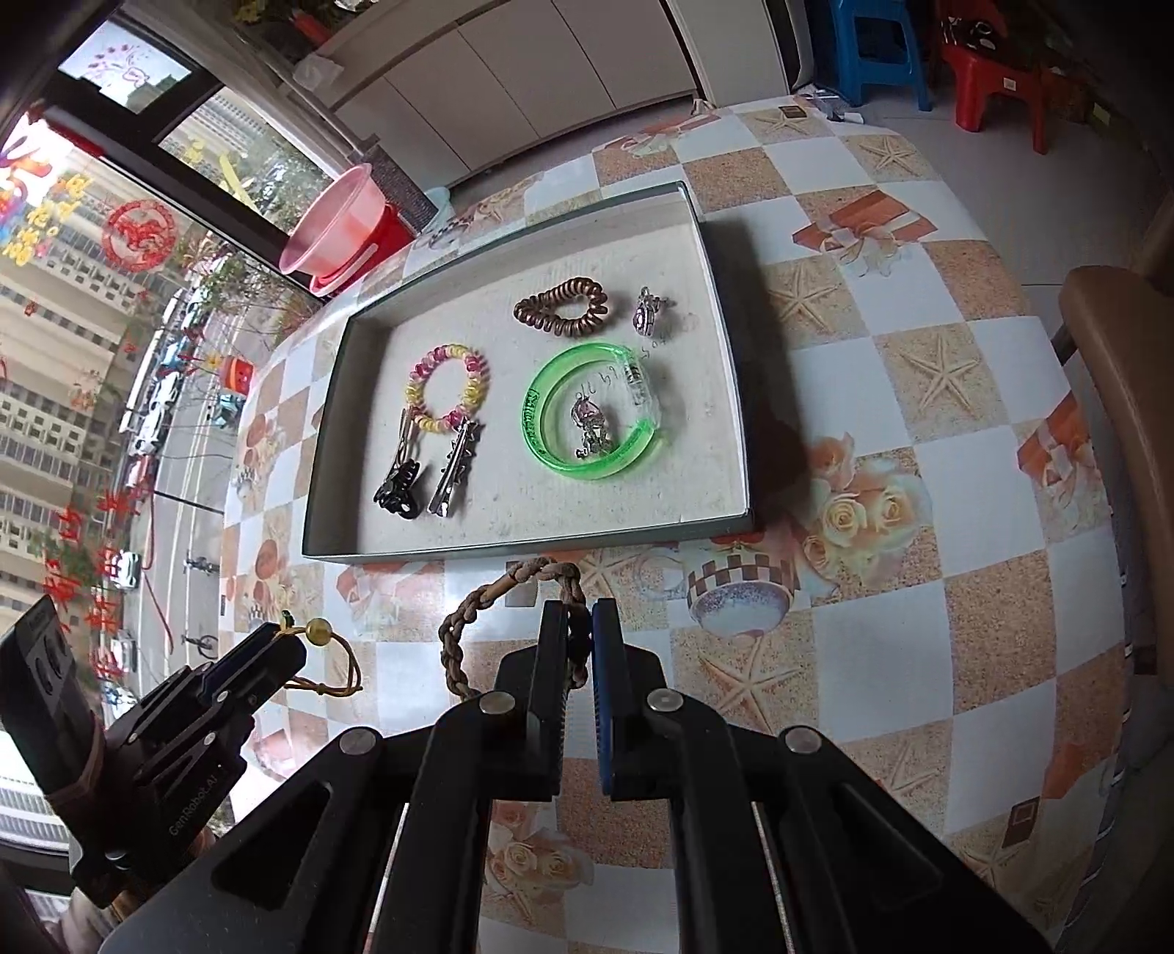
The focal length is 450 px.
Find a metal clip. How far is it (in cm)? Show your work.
Pixel: (462, 445)
Edge pixels: (437, 515), (473, 420)
Size in the image = √((473 - 437)² + (515 - 420)²) = 102 px
True size ≈ 6.2 cm
Depth = focal length × true size / size in the image = 450 × 6.2 / 102 = 27.4 cm
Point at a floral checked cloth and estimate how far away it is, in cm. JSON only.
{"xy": [952, 634], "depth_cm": 14.0}
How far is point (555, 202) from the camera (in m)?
0.303
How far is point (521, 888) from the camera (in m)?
0.189
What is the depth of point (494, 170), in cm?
136.1
